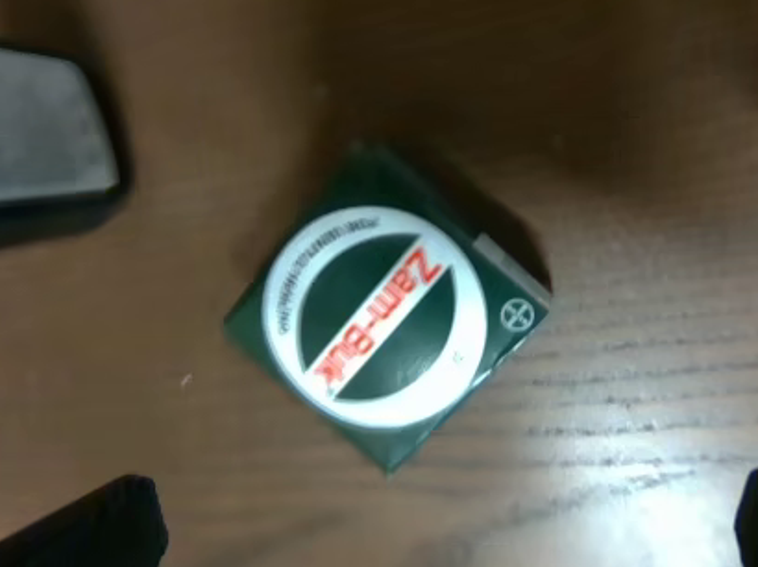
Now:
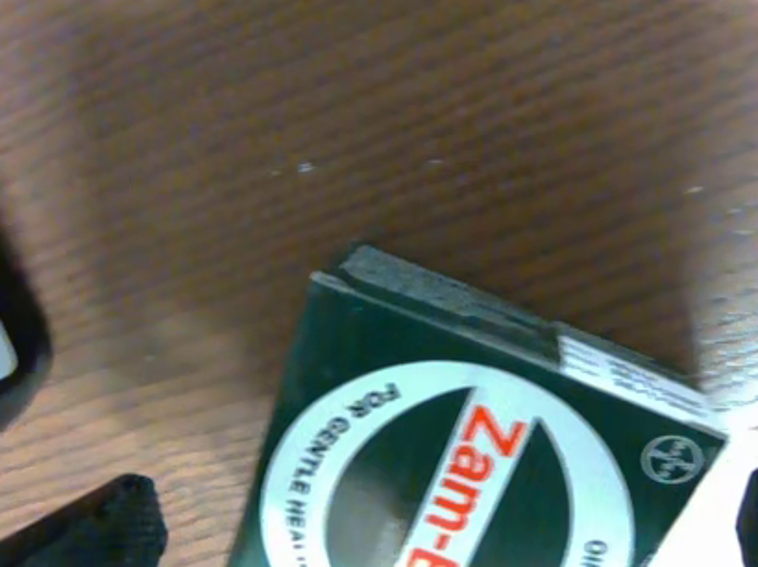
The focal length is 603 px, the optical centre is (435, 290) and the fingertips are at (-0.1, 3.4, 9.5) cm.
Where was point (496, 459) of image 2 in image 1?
[419, 283]
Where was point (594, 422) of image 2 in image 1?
[482, 278]
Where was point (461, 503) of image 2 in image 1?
[390, 303]
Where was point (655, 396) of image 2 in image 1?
[521, 278]
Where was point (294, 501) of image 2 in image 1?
[292, 273]
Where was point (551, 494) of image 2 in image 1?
[443, 313]
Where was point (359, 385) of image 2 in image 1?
[359, 211]
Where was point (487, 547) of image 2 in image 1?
[396, 335]
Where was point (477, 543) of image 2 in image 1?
[391, 331]
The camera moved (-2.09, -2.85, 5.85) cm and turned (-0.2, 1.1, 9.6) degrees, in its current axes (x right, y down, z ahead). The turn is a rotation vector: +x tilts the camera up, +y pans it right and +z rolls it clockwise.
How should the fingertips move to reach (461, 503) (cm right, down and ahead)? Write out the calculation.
Match in image 1: (390, 303)
Lens distortion: small
With the camera's turn undone = (390, 303) rotated by (0.2, -1.1, -9.6) degrees = (381, 309)
Shift in y = 309 - 503 = -194 px
Pixels from centre = 309 - 290 = 19 px
Depth = (focal length * move down - pixels from centre * move ahead) / shift = (603 * (-2.85) - 19 * 5.85) / (-194) = (-1718.55 - 111.15) / (-194) = -1829.7 / (-194) = 9.4 cm
Right of the camera = (x - centre x) * depth / focal length = (461 - 435) * 9.4 / 603 = 0.4 cm
Down from the camera = (y - centre y) * depth / focal length = (503 - 290) * 9.4 / 603 = 3.3 cm
Offset = (right, down, depth) - fingertips = (0.4, 3.3, 9.4) - (-0.1, 3.4, 9.5) = (0.5, -0.1, -0.1) cm
Is that point where the fingertips would close? yes
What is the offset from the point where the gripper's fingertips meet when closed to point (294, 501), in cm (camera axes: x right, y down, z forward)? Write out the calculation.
Match in image 1: (292, 273)
Lens distortion: small
With the camera's turn undone = (292, 273) rotated by (0.2, -1.1, -9.6) degrees = (279, 296)
Shift in y = 296 - 501 = -205 px
Pixels from centre = 296 - 290 = 6 px
Depth = (focal length * move down - pixels from centre * move ahead) / shift = (603 * (-2.85) - 6 * 5.85) / (-205) = (-1718.55 - 35.1) / (-205) = -1753.65 / (-205) = 8.6 cm
Right of the camera = (x - centre x) * depth / focal length = (294 - 435) * 8.6 / 603 = -2.0 cm
Down from the camera = (y - centre y) * depth / focal length = (501 - 290) * 8.6 / 603 = 3.0 cm
Offset = (right, down, depth) - fingertips = (-2.0, 3.0, 8.6) - (-0.1, 3.4, 9.5) = (-1.9, -0.4, -0.9) cm
Is that point where the fingertips would close? yes
